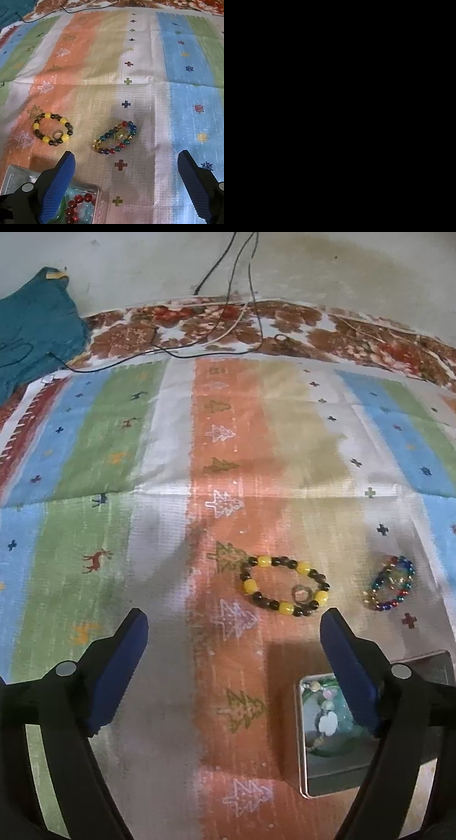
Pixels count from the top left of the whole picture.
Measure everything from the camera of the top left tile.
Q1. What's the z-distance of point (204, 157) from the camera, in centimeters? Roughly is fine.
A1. roughly 24 centimeters

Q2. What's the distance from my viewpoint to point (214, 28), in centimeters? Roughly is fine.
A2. roughly 47 centimeters

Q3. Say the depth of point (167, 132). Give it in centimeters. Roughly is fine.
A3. roughly 27 centimeters

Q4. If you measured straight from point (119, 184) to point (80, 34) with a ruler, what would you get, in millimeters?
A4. roughly 448 millimeters

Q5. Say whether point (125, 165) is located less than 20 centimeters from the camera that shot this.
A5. no

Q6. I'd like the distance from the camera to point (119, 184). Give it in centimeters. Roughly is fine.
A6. roughly 23 centimeters

